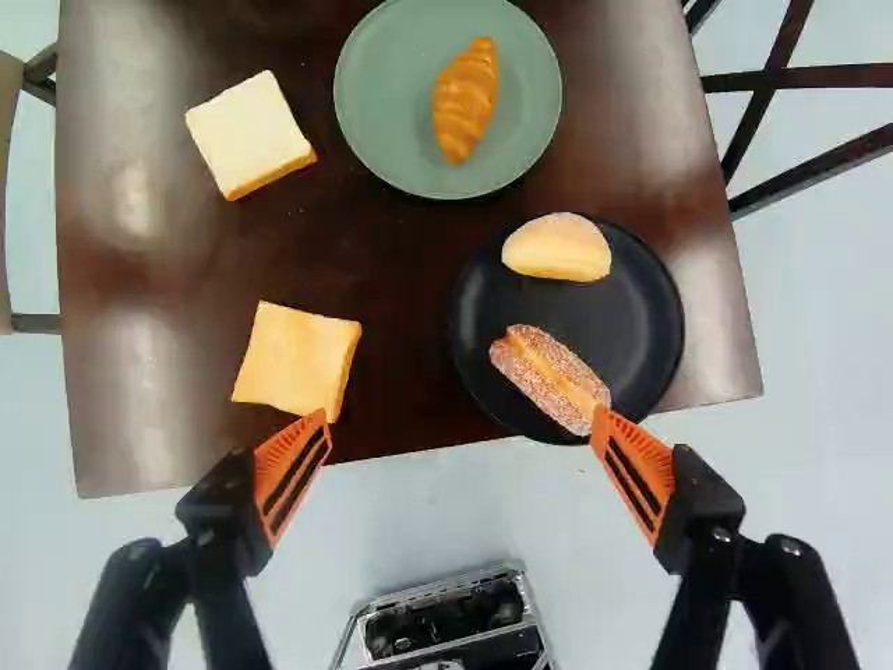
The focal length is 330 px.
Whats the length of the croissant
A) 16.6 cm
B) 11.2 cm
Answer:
B
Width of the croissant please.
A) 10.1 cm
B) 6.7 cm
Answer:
B
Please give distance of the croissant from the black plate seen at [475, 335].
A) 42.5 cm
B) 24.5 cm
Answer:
B
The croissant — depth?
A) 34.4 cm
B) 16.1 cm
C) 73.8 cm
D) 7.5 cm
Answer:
A
